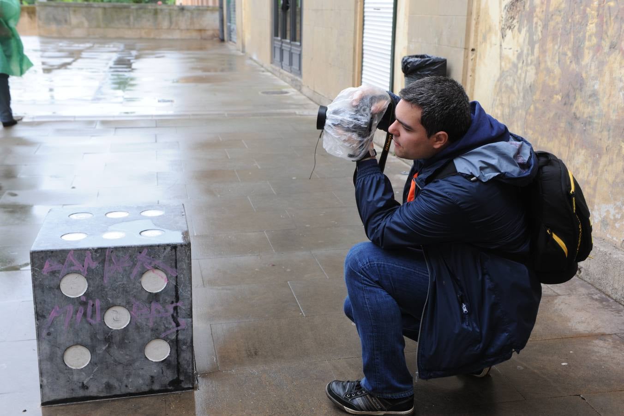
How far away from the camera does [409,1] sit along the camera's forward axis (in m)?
7.30

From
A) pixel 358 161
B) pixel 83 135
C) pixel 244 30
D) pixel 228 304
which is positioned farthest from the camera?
pixel 244 30

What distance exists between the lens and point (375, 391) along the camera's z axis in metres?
2.69

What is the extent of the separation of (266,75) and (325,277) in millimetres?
11876

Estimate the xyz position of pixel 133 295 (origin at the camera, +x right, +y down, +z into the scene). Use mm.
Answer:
(-724, 353, 2660)

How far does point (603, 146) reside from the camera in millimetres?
4000

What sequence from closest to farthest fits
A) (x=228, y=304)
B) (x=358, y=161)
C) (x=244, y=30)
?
(x=358, y=161) < (x=228, y=304) < (x=244, y=30)

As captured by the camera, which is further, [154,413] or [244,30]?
[244,30]

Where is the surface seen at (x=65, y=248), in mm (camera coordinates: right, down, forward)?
(-949, 156, 2523)

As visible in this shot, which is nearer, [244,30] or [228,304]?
[228,304]

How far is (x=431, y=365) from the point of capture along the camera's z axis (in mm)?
2520

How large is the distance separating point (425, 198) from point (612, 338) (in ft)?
5.72

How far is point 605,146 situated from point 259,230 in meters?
2.50

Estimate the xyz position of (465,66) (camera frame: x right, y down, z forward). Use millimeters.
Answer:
(1422, -1302, 6051)

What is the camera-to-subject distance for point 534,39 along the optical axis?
4.81 meters

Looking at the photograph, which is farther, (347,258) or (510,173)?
(347,258)

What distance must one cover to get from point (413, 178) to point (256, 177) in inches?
158

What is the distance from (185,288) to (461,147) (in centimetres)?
124

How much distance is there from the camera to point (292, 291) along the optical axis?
13.1 ft

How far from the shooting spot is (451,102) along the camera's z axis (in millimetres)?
2418

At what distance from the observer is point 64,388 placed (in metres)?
2.74

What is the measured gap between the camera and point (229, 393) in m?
2.90

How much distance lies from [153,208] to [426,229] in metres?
1.36
